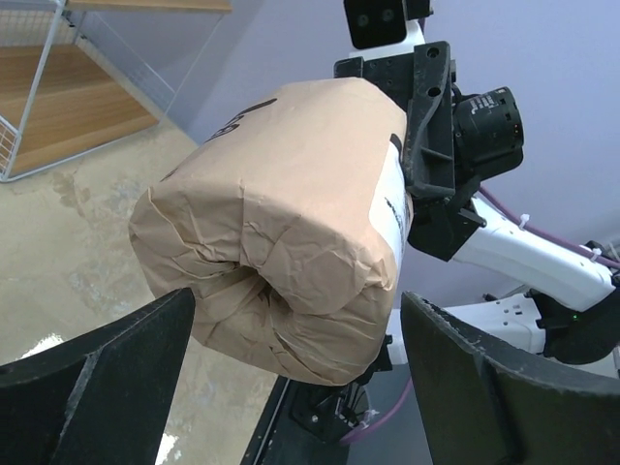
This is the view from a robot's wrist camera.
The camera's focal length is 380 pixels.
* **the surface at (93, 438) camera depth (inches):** 3.1
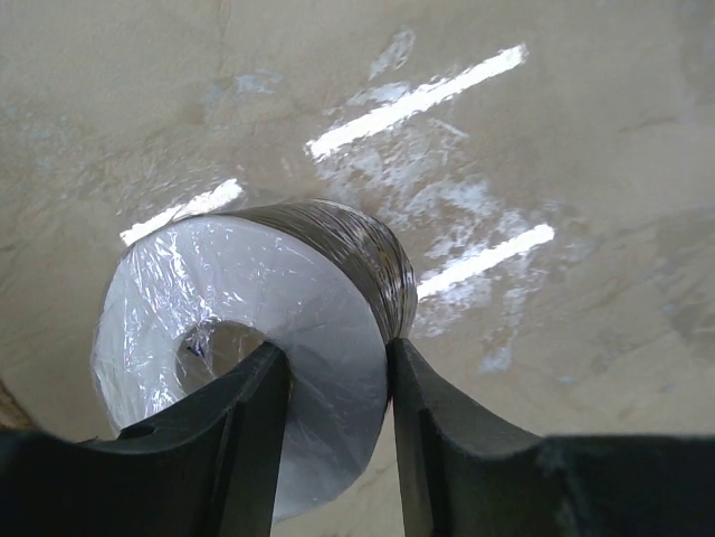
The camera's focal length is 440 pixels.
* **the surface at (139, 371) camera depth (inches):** 5.3
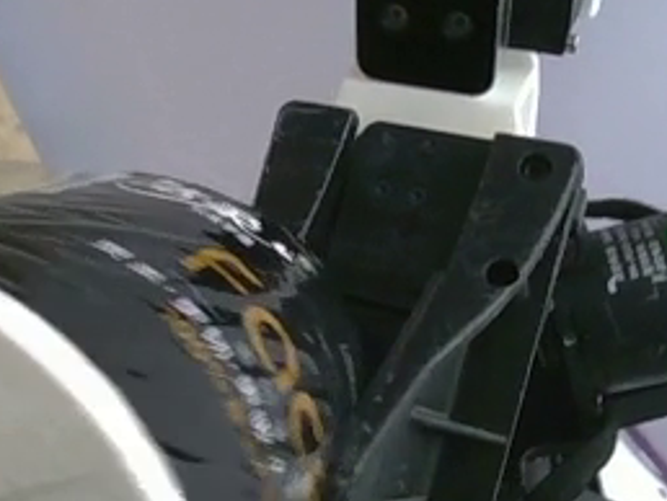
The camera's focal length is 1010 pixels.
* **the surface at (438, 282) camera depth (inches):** 9.6
